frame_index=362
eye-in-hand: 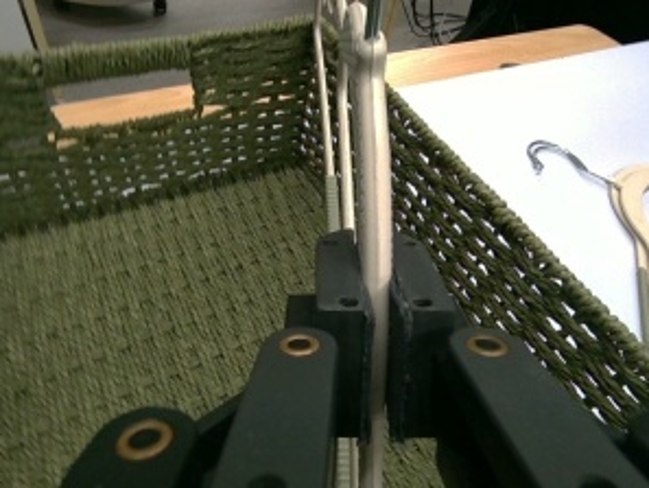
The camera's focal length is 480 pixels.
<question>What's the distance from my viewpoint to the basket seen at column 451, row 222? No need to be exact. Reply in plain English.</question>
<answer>About 10 inches from the camera.</answer>
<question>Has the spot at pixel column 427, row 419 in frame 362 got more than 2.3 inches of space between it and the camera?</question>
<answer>yep</answer>
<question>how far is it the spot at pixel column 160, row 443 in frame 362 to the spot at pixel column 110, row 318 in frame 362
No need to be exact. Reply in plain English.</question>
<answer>Straight line: 10 inches.</answer>
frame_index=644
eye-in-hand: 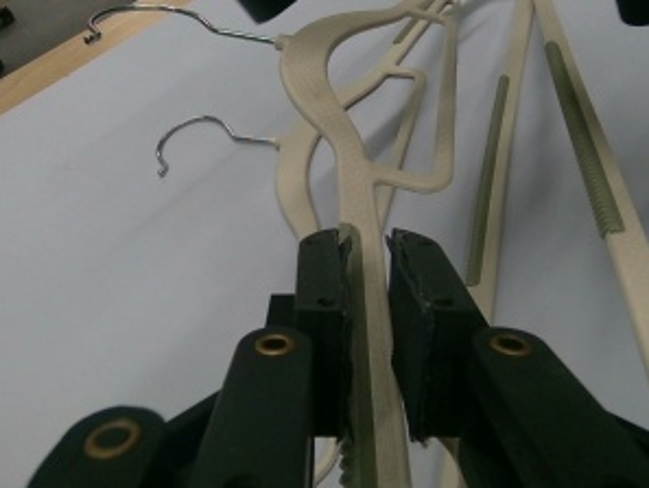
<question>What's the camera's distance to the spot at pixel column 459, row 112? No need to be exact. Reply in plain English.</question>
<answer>I'd say 11 inches.</answer>
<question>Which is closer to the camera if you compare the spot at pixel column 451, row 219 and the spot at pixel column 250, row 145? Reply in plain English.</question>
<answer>The spot at pixel column 451, row 219 is the nearer one.</answer>
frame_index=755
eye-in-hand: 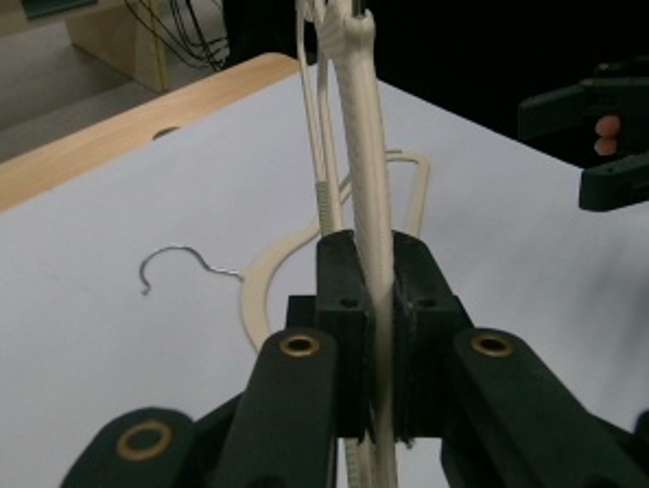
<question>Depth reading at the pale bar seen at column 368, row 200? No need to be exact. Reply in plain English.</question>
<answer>Somewhere near 4 inches.</answer>
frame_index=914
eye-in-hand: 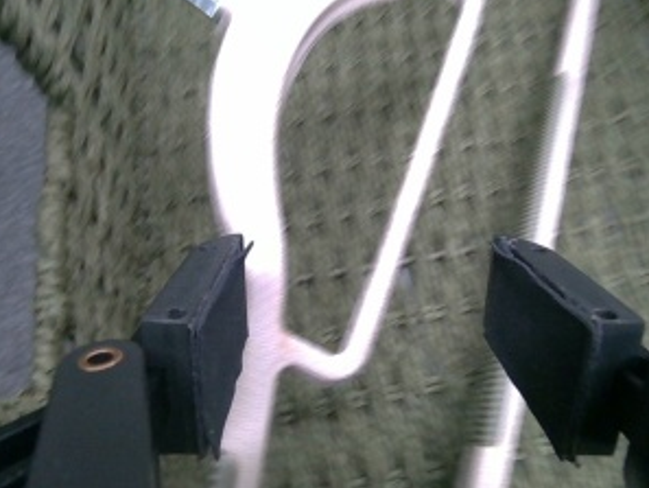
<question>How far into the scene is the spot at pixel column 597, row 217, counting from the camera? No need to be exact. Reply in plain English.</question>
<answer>I'd estimate 8 inches.</answer>
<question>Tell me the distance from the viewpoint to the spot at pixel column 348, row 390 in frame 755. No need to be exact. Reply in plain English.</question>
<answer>Close to 3 inches.</answer>
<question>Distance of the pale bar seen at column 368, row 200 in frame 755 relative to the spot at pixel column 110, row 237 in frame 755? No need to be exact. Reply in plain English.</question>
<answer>I get 14 inches.</answer>
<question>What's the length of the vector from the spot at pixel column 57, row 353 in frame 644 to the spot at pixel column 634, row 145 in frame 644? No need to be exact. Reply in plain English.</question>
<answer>Roughly 12 inches.</answer>
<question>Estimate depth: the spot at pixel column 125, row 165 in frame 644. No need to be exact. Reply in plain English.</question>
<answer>Depth: 11 inches.</answer>
